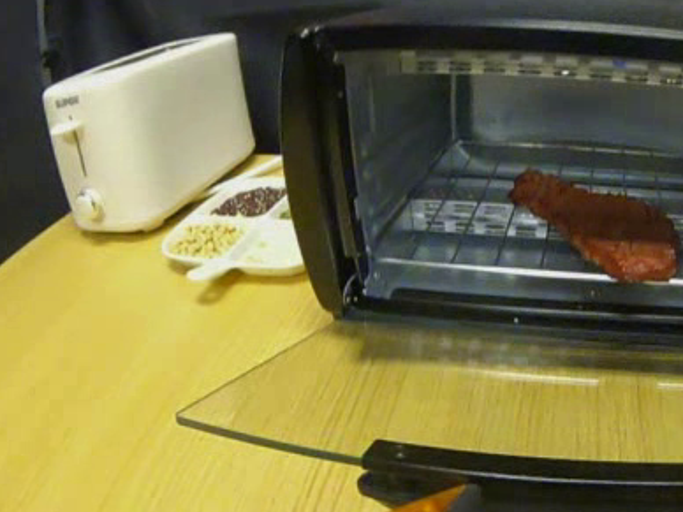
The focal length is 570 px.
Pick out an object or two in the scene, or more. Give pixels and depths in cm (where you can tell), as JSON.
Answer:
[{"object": "black countertop electric oven", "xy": [629, 175], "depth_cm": 38.9}, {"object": "white toaster", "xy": [141, 125]}, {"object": "black bar handle", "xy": [594, 477], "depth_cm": 12.7}]

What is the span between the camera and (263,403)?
311 mm

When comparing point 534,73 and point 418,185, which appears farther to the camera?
point 418,185

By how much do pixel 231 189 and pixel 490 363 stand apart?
13.19 inches

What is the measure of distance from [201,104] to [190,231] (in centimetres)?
14.8

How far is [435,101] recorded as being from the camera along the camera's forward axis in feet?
1.349

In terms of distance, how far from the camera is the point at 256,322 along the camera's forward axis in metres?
0.378

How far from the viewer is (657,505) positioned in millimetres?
119

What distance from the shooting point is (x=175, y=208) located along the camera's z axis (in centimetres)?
51.5

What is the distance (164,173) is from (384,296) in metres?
0.283

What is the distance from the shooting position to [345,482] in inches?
10.07

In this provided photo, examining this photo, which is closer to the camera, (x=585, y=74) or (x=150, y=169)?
(x=585, y=74)

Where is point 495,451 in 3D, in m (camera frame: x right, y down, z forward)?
(0.067, 0.106, 0.249)

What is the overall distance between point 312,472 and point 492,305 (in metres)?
0.139

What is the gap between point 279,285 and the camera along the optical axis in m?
0.412

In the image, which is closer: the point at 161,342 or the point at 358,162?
the point at 358,162

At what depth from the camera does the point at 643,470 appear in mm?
124

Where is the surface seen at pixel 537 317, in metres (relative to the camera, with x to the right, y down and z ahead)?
(0.103, 0.038, 0.282)
